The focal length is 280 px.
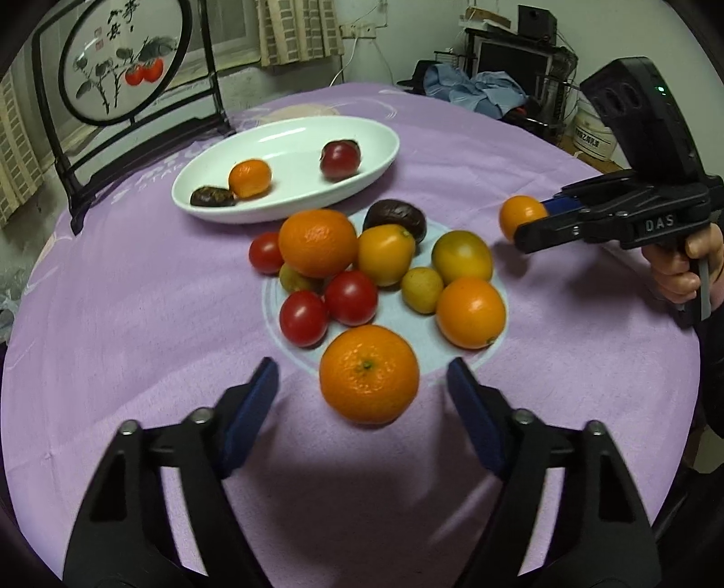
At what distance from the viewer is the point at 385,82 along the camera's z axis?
112.1 cm

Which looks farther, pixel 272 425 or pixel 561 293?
pixel 561 293

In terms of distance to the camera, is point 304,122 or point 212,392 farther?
point 304,122

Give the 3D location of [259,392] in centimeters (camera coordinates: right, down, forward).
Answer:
(-3.7, 3.8, 9.2)

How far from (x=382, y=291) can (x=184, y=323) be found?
0.14 meters

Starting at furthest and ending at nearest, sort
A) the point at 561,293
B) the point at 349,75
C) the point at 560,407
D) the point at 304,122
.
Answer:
the point at 349,75, the point at 304,122, the point at 561,293, the point at 560,407

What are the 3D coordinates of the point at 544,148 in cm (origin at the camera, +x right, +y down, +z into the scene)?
(30.3, -23.1, 34.6)

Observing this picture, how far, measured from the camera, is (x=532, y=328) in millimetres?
148

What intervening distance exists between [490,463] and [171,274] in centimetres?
24.1

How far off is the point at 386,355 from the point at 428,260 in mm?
103

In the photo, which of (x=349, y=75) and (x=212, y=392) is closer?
(x=212, y=392)

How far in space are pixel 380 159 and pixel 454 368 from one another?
0.24 meters

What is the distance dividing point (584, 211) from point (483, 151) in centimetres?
24.4

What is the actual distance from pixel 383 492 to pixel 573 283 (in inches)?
7.52

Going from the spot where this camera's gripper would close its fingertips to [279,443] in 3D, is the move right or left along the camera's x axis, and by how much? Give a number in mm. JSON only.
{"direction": "left", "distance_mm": 39}

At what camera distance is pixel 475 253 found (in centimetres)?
15.1

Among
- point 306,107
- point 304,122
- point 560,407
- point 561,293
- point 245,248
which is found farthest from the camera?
point 306,107

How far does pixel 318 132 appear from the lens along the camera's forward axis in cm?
34.0

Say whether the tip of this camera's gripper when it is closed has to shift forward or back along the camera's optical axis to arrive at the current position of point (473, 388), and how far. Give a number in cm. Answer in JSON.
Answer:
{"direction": "back", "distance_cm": 4.4}

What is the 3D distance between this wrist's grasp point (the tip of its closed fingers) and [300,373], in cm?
3.4

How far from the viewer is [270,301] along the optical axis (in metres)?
0.17

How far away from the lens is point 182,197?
22.2 cm

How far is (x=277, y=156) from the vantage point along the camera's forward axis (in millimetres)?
317

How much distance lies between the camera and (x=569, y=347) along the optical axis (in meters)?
0.14

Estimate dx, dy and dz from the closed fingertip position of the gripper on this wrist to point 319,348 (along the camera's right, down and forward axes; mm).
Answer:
(-23, -1, 18)

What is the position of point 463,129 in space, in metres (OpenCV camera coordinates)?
(0.159, -0.249, 0.367)

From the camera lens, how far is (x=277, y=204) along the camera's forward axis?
0.604 feet
